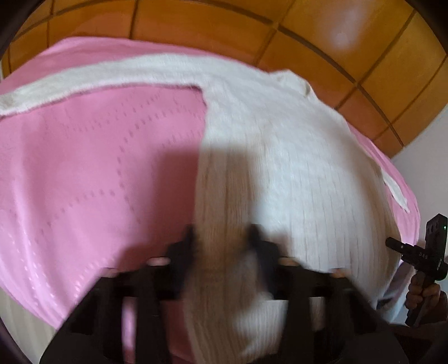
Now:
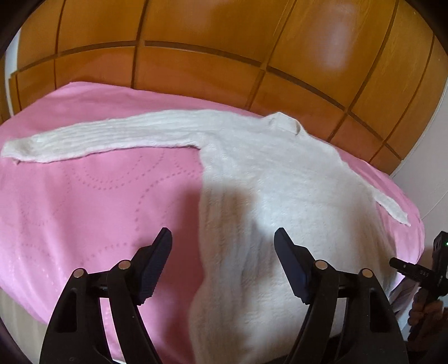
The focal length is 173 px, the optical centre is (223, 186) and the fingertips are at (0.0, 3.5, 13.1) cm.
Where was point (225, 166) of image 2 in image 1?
[233, 107]
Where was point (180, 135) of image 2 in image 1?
[181, 76]
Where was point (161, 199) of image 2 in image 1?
[154, 138]
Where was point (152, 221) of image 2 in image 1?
[140, 163]
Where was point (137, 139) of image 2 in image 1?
[131, 76]
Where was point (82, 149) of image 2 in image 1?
[66, 90]
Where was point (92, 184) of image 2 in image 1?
[73, 125]
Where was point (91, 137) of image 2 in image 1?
[78, 79]
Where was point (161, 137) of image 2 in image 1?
[160, 76]
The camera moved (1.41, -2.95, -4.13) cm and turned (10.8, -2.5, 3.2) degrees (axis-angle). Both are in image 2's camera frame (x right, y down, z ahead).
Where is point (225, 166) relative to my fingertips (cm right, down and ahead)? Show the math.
Same point in image 1: (233, 107)
Lens distortion: too large to triangulate
Depth by eye ≈ 25.8 cm
Right of the camera = (x − centre x) × depth ÷ focal length = (225 − 223) × 25.8 ÷ 173 = 0.3 cm
Down from the camera = (y − centre y) × depth ÷ focal length = (166 − 186) × 25.8 ÷ 173 = -3.0 cm
Offset = (right, down, depth) − fingertips = (0.3, -3.0, 25.8) − (0.0, 3.5, 13.1) = (0.3, -6.5, 12.7) cm
Between the fingers? no
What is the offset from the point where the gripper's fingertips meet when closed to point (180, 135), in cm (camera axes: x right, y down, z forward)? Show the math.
Same point in image 1: (181, 76)
Lens distortion: too large to triangulate
Depth by eye ≈ 28.9 cm
Right of the camera ≈ -7.6 cm
Down from the camera ≈ -8.9 cm
Offset = (right, down, depth) − fingertips = (-7.6, -8.9, 28.9) − (0.0, 3.5, 13.1) = (-7.6, -12.4, 15.8) cm
Between the fingers? no
